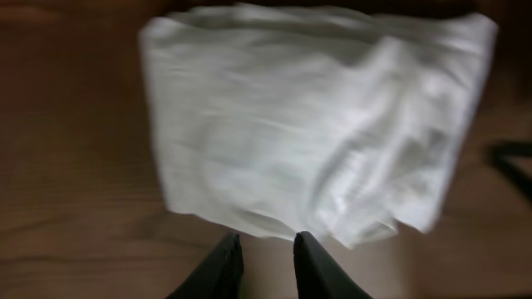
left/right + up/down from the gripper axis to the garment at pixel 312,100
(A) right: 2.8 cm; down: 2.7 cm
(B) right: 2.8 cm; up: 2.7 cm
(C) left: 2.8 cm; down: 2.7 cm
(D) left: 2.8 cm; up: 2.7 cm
(B)
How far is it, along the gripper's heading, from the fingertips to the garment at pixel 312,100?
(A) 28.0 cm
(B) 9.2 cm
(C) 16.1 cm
(B)
